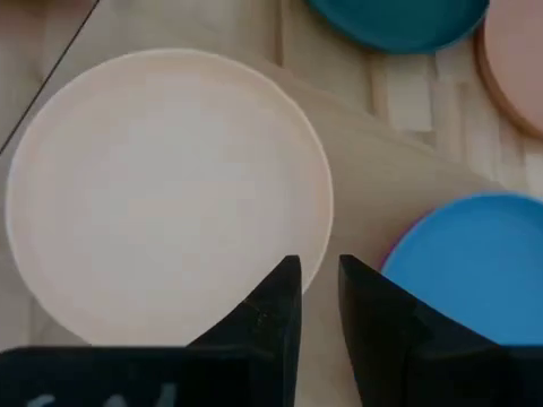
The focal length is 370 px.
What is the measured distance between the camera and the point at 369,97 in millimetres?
317

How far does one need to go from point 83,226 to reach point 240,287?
100 mm

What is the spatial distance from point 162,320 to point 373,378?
0.566 ft

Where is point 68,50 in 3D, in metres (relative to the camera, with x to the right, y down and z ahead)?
(-0.145, -0.110, 0.267)

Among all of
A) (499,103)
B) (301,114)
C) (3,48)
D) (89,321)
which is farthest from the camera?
(499,103)

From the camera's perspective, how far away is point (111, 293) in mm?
217

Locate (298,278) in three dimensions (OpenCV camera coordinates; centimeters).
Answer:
(0.6, 1.8, 8.7)

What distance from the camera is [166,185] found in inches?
9.09

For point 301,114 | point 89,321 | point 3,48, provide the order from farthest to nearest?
point 3,48
point 301,114
point 89,321

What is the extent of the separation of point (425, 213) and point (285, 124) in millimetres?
122

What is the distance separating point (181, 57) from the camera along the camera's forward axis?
0.772 ft

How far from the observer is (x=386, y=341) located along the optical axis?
67mm

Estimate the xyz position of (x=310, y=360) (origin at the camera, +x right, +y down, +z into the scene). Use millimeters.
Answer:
(25, 101, 235)

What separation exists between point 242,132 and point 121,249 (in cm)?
10.4

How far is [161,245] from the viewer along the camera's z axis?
22.7cm

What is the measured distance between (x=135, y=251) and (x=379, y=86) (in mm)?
242

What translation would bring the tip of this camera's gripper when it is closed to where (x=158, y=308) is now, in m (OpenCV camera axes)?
(-0.083, 0.043, 0.113)

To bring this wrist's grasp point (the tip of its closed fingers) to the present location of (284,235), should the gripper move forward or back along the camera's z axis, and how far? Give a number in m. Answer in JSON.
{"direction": "forward", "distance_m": 0.128}

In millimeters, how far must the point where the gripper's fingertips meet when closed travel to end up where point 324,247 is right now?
121

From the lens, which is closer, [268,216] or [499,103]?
[268,216]

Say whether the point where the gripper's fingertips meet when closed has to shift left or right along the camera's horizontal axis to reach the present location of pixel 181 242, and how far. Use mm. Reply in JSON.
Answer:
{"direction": "left", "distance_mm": 71}

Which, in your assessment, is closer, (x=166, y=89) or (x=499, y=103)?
(x=166, y=89)

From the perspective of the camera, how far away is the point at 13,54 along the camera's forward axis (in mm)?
277

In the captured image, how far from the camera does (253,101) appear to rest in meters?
0.243

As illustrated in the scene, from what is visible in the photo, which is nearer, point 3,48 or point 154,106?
point 154,106

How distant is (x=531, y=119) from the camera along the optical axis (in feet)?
1.114

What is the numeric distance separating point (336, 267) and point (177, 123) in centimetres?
14.1
